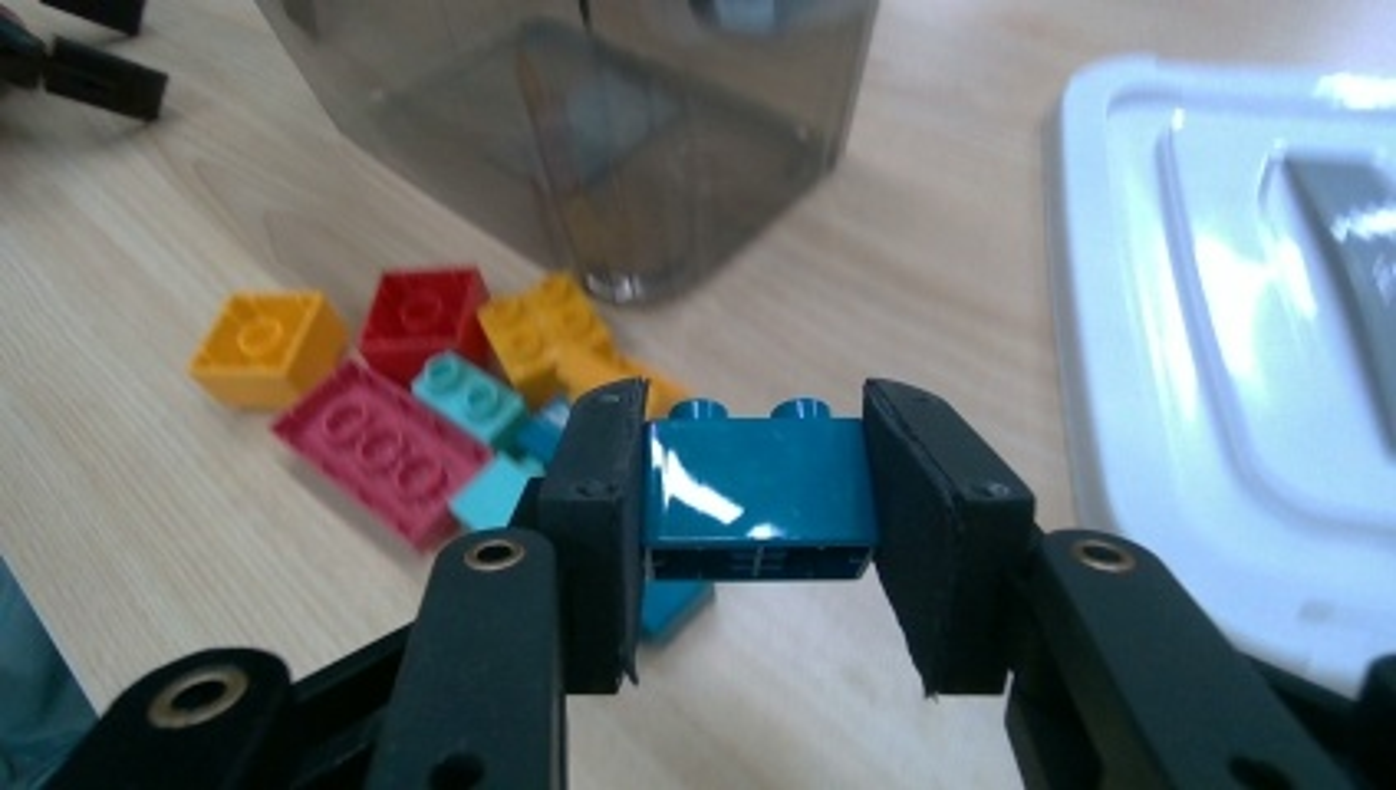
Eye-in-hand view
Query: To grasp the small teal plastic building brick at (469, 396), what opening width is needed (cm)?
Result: 1.6 centimetres
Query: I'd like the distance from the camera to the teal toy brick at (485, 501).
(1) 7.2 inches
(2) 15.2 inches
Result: (1)
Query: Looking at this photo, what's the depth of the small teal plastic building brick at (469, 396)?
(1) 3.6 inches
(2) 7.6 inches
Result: (2)
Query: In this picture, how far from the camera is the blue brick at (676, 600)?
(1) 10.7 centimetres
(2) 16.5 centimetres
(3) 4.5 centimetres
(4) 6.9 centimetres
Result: (2)
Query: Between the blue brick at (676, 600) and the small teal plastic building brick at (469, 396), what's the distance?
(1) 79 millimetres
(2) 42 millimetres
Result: (1)
